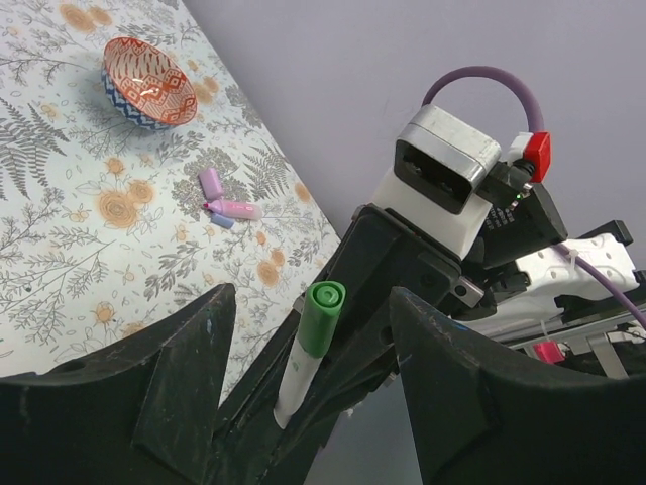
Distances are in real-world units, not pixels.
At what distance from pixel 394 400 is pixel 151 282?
1.552ft

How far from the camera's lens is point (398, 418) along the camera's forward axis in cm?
67.8

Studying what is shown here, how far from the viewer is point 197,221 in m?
0.506

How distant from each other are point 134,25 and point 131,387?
645 millimetres

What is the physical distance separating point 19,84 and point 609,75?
733mm

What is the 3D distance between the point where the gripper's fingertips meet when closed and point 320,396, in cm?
6.7

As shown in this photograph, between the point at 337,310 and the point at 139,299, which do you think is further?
the point at 139,299

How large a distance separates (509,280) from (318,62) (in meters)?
0.526

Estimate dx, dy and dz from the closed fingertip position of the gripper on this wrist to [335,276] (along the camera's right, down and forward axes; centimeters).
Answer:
(1.2, -0.2, 5.6)

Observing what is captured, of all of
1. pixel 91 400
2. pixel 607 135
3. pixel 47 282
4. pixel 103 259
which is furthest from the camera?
pixel 607 135

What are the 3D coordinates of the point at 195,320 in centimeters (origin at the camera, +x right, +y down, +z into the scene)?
(-3.1, 2.0, 10.4)

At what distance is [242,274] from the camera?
1.741 feet

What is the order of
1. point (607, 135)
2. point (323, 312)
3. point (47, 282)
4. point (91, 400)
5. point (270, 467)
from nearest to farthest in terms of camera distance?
1. point (91, 400)
2. point (323, 312)
3. point (47, 282)
4. point (270, 467)
5. point (607, 135)

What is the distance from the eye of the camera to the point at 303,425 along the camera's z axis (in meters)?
0.186

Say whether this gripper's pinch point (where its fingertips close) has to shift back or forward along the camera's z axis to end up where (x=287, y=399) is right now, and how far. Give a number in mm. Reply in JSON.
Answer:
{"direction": "forward", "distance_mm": 22}

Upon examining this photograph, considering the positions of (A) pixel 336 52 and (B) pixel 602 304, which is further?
(A) pixel 336 52

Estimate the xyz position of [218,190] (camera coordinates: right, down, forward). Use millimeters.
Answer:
(-129, -74, 530)

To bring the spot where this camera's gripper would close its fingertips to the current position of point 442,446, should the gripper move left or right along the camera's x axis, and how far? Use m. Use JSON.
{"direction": "right", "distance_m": 0.030}

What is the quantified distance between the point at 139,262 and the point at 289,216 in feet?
0.969

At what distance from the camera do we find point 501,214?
0.245 metres

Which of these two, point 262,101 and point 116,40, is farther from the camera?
point 262,101

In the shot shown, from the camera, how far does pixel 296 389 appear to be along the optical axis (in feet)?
0.528

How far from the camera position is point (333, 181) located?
0.773m

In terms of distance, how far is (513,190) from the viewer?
17.4 centimetres

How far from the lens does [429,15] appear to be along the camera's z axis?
1.978 ft

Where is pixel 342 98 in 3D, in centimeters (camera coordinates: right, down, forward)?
(4.9, -26.2, 70.1)

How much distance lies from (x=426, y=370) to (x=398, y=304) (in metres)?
0.034
